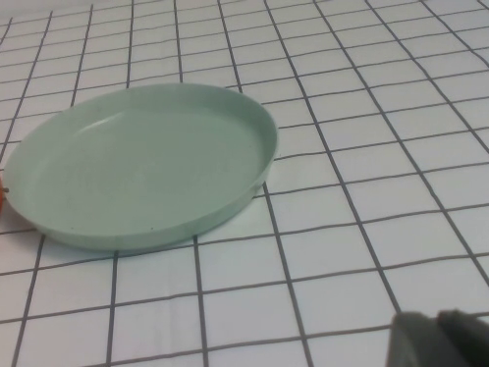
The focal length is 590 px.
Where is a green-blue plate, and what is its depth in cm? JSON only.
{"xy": [142, 162], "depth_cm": 43.3}
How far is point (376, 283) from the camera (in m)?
0.325
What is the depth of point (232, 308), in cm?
32.3
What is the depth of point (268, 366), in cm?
29.3
